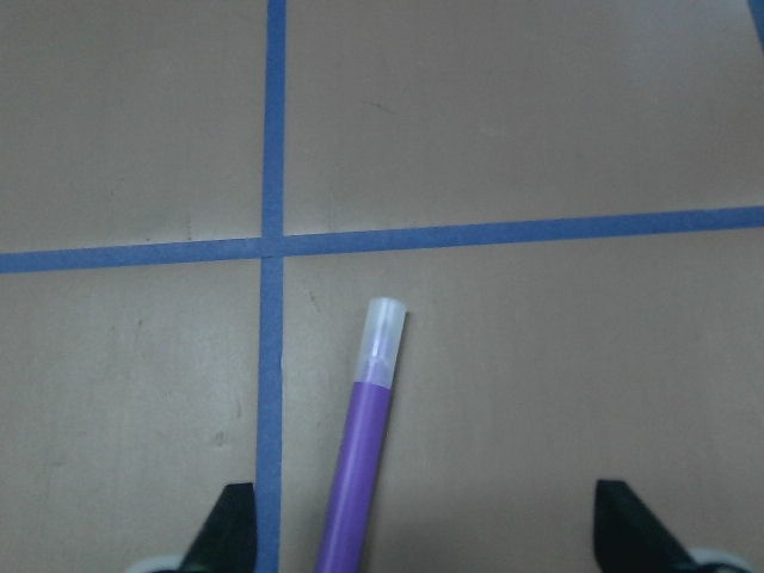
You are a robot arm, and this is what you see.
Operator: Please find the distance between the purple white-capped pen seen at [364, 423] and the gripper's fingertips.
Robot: I estimate 0.037 m.
